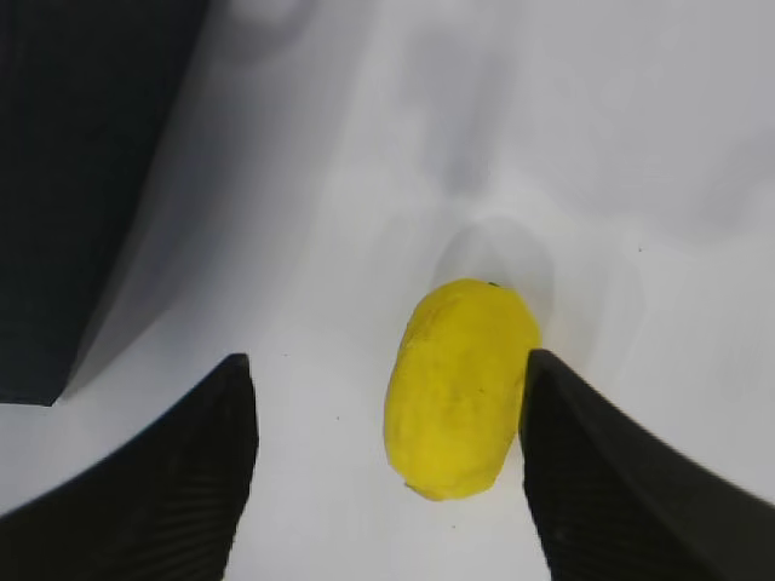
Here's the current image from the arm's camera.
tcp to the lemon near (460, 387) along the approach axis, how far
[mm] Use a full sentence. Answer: Counting only the direction the gripper points, the lemon near (460, 387) is ahead of the jaw tips by 41 mm.
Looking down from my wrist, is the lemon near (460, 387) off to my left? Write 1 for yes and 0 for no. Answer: 0
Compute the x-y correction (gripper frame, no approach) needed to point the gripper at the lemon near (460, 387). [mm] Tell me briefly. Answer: It's 23 mm to the right and 29 mm down.
